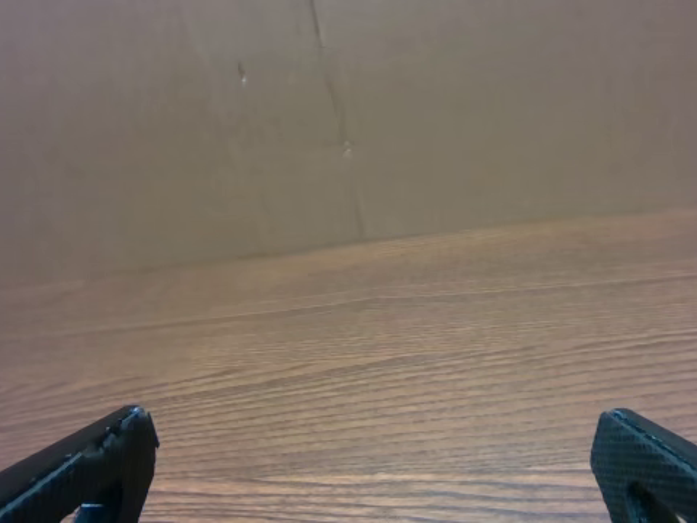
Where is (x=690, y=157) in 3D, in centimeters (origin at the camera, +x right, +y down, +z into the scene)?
(40.4, -12.3, 53.0)

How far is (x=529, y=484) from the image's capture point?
0.27m

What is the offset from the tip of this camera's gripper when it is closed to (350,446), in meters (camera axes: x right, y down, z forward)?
(-0.003, 0.096, 0.236)

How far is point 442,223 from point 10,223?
62.5cm

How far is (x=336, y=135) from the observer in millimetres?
581

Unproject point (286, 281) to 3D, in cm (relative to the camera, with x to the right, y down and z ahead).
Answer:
(-7.6, 2.4, 59.2)

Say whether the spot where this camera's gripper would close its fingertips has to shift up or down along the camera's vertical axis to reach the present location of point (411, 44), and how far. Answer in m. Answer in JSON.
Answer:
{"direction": "up", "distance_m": 0.276}

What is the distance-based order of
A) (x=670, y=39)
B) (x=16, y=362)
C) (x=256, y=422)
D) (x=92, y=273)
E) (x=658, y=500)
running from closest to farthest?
(x=658, y=500) → (x=256, y=422) → (x=670, y=39) → (x=16, y=362) → (x=92, y=273)

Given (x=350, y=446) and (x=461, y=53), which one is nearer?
(x=350, y=446)

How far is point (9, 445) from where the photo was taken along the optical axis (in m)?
0.41

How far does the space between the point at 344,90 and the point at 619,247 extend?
356mm

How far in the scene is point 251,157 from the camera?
2.000 ft

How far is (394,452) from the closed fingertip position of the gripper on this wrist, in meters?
0.24

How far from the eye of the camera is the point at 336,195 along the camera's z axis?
2.037 feet

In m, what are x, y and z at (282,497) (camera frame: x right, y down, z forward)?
(-0.042, 0.152, 0.305)

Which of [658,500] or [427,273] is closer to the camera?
[658,500]

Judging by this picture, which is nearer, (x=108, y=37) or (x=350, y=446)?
(x=350, y=446)

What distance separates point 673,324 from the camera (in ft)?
1.21

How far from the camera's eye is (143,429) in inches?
3.69

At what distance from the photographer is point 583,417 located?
308 millimetres

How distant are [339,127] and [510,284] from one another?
27.7 cm

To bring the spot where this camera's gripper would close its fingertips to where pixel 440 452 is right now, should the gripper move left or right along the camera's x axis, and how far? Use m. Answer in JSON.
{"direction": "right", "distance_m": 0.057}

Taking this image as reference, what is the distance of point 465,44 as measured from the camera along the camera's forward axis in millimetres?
511

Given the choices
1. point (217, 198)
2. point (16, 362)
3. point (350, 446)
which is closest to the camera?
point (350, 446)

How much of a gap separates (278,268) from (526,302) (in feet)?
1.06

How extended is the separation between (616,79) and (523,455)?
1.414 feet

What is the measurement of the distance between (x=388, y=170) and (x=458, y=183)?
9.0 cm
